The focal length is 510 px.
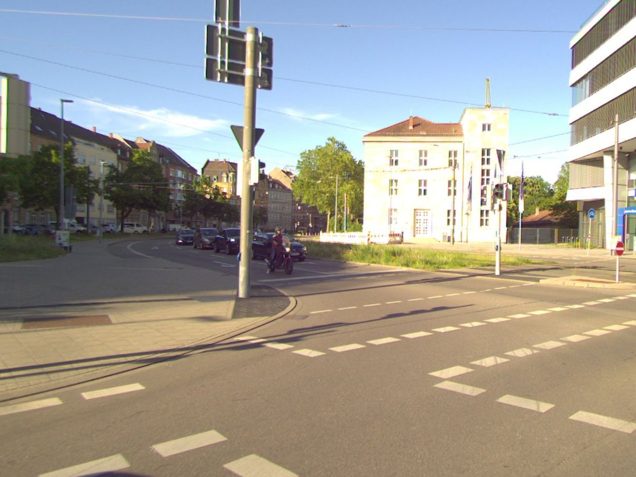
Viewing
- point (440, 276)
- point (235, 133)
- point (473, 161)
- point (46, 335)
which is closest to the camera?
point (46, 335)

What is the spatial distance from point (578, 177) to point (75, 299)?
48.4 metres

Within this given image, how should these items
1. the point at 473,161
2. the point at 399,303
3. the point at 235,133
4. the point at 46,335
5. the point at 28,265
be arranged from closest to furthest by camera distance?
1. the point at 46,335
2. the point at 399,303
3. the point at 235,133
4. the point at 28,265
5. the point at 473,161

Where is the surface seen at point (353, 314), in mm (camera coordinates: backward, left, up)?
(-9965, -708, -1419)

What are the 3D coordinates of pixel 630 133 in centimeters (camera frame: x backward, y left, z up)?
(-3682, -2344, 756)

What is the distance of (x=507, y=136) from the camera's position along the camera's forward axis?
58473 millimetres

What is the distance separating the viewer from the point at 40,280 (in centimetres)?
1435

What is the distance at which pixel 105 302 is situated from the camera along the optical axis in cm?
1071

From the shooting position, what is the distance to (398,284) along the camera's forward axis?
598 inches

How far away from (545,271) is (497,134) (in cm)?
4422

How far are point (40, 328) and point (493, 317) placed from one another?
295 inches

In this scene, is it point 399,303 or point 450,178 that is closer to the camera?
point 399,303

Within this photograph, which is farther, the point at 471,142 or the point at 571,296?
the point at 471,142

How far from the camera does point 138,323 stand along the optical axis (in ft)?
28.6

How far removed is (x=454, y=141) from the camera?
61.0 m

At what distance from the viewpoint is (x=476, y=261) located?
2301cm

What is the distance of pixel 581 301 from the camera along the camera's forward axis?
11.0 meters

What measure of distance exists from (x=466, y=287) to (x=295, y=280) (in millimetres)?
5682

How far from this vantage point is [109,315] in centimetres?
942

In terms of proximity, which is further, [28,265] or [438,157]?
[438,157]

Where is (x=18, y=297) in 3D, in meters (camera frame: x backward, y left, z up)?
(-11.09, 6.22, -1.19)

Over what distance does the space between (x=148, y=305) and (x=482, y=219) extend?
54338 mm

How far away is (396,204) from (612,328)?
180ft
